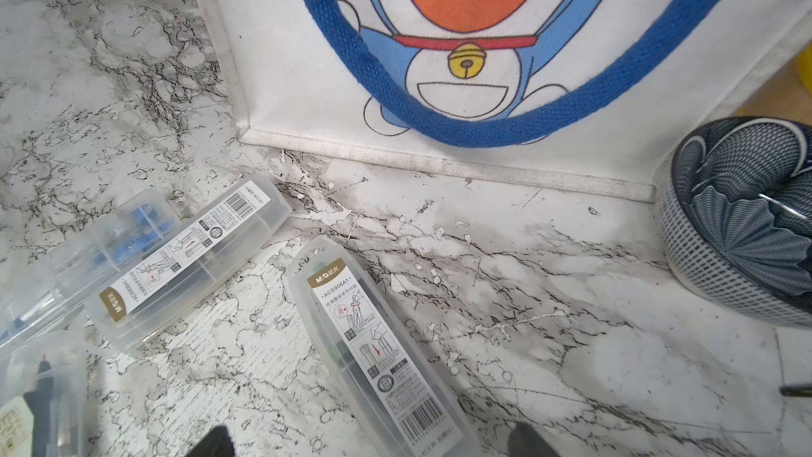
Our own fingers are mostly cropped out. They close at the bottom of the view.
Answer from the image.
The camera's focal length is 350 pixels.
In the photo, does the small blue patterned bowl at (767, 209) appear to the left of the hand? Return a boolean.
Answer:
false
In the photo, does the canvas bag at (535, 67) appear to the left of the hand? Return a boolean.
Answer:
false
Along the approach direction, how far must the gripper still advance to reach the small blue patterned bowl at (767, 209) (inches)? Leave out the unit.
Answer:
5.4
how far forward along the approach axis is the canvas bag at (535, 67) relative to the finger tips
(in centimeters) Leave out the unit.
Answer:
14.3
